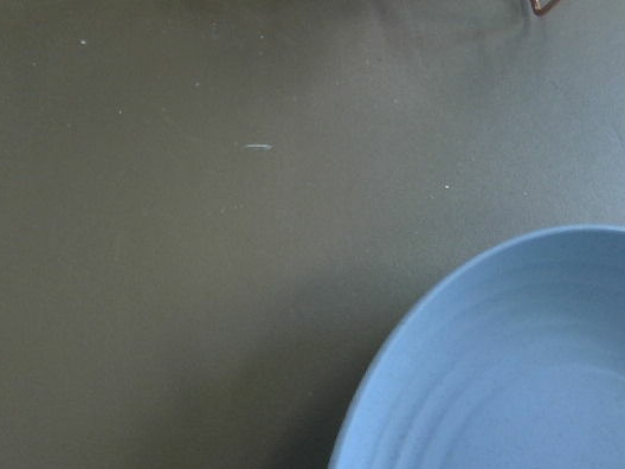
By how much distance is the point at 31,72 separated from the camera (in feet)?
0.605

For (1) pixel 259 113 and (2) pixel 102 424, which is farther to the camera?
(1) pixel 259 113

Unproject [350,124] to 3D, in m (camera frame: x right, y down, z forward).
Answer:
(0.015, -0.043, 0.216)

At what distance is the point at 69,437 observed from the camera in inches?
6.09

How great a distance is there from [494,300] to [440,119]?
80mm

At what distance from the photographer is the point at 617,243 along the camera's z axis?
0.198 metres

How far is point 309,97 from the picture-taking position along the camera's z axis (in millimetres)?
214

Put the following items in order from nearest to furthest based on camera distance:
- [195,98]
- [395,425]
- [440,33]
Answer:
[395,425], [195,98], [440,33]

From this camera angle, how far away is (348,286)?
19.5 centimetres

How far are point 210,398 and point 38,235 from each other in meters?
0.074

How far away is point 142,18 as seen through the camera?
8.01 inches

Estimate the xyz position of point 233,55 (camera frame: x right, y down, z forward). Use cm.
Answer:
(-3.0, -6.8, 21.0)

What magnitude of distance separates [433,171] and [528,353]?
0.256ft

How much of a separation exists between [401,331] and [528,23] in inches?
7.05

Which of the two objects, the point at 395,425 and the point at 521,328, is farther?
the point at 521,328

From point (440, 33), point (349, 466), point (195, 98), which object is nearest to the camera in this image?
point (349, 466)

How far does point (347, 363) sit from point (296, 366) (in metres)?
0.018

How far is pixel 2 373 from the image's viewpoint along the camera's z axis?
0.155 meters

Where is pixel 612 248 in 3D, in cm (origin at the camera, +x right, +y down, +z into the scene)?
(10.7, 0.5, 19.9)

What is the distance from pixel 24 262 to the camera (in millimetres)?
166

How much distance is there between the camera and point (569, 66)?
0.262m

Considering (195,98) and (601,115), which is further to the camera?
(601,115)

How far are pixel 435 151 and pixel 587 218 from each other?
0.242 feet
